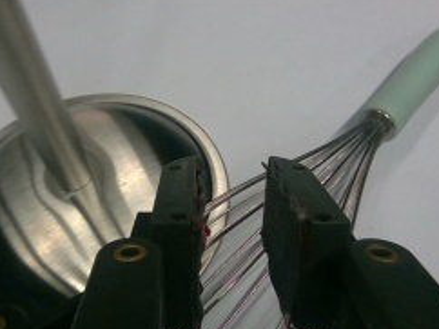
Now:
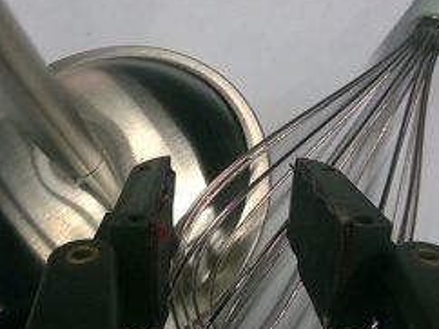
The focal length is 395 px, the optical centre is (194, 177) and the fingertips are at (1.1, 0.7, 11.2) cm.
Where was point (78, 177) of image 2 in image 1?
[70, 190]
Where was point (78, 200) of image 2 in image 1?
[64, 212]
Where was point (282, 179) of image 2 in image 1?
[235, 223]
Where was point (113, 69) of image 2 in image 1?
[114, 111]
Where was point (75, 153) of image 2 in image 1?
[70, 169]
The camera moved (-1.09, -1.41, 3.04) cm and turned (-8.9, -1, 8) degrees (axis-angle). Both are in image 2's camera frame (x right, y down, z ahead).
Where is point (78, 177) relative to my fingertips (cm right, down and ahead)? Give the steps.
Match in image 1: (70, 190)
Lens distortion: small
Corrected for the turn = (70, 190) rotated by (8.9, 1, -8) degrees = (76, 145)
Disparity in y = 145 - 177 = -32 px
Pixels from centre = 145 - 177 = -32 px
Depth = (focal length * move down - pixels from centre * move ahead) / disparity = (395 * (-1.41) - (-32) * 3.04) / (-32) = (-556.95 - (-97.28)) / (-32) = -459.67 / (-32) = 14.4 cm
Right of the camera = (x - centre x) * depth / focal length = (78 - 194) * 14.4 / 395 = -4.2 cm
Down from the camera = (y - centre y) * depth / focal length = (177 - 177) * 14.4 / 395 = 0.0 cm
From the fingertips = (right, down, depth) - fingertips = (-4.2, 0.0, 14.4) - (1.1, 0.7, 11.2) = (-5.3, -0.7, 3.2) cm
If I closed now, would that point be between the fingertips? no
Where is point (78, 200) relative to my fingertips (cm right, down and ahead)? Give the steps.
Match in image 1: (64, 212)
Lens distortion: small
Corrected for the turn = (64, 212) rotated by (8.9, 1, -8) degrees = (74, 168)
Disparity in y = 168 - 200 = -32 px
Pixels from centre = 168 - 177 = -9 px
Depth = (focal length * move down - pixels from centre * move ahead) / disparity = (395 * (-1.41) - (-9) * 3.04) / (-32) = (-556.95 - (-27.36)) / (-32) = -529.59 / (-32) = 16.5 cm
Right of the camera = (x - centre x) * depth / focal length = (78 - 194) * 16.5 / 395 = -4.8 cm
Down from the camera = (y - centre y) * depth / focal length = (200 - 177) * 16.5 / 395 = 1.0 cm
From the fingertips = (right, down, depth) - fingertips = (-4.8, 1.0, 16.5) - (1.1, 0.7, 11.2) = (-5.9, 0.3, 5.3) cm
If I closed now, would that point be between the fingertips? no
